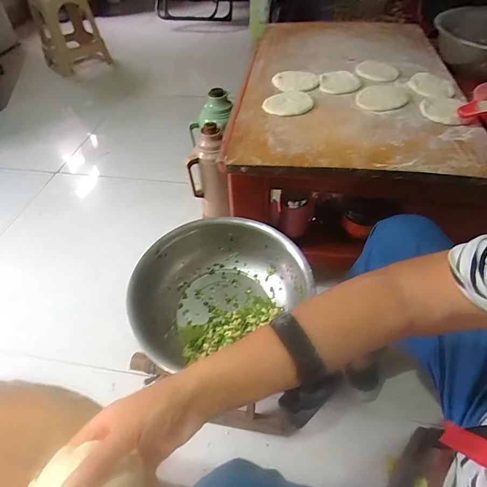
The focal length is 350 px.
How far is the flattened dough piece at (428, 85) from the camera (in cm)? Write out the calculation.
Opposite edges: (409, 78), (454, 96)
Real size ≈ 11.5 cm
Size in pixels = √((454 - 409)² + (96 - 78)²) = 48 px
Depth = focal length × real size / size in pixels = 350 × 11.5 / 48 = 83.9 cm
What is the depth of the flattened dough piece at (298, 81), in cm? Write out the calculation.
Opposite edges: (271, 81), (319, 80)
Real size ≈ 11.8 cm
Size in pixels = √((319 - 271)² + (81 - 80)²) = 48 px
Depth = focal length × real size / size in pixels = 350 × 11.8 / 48 = 86.0 cm
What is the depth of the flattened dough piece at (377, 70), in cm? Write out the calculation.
Opposite edges: (355, 66), (399, 75)
Real size ≈ 11.3 cm
Size in pixels = √((399 - 355)² + (75 - 66)²) = 45 px
Depth = focal length × real size / size in pixels = 350 × 11.3 / 45 = 87.9 cm
